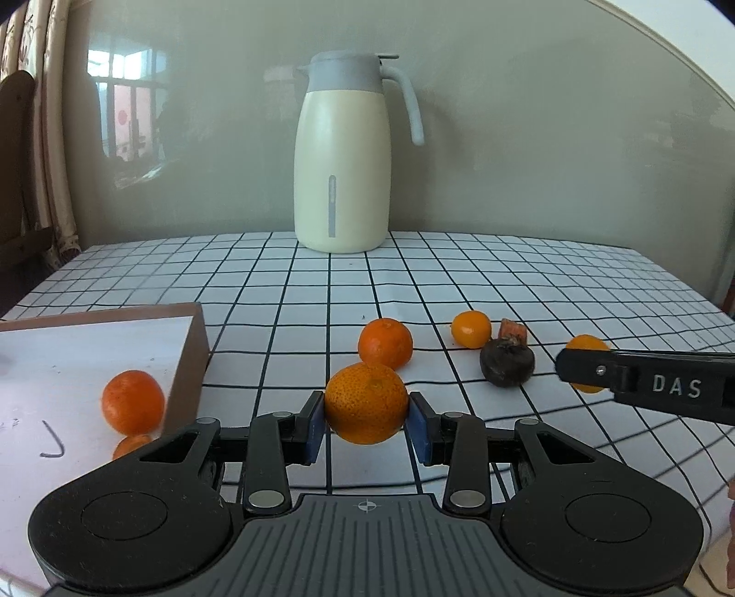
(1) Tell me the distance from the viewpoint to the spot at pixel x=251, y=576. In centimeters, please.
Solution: 3.9 cm.
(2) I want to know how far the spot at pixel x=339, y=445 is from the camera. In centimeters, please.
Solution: 18.8 cm.
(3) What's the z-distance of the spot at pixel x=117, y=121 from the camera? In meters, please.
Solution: 0.413 m.
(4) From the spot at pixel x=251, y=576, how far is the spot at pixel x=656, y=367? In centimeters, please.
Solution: 12.8 cm.
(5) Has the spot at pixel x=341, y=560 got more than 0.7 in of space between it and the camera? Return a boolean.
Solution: True
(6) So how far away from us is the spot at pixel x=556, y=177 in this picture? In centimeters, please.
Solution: 53.7 cm.
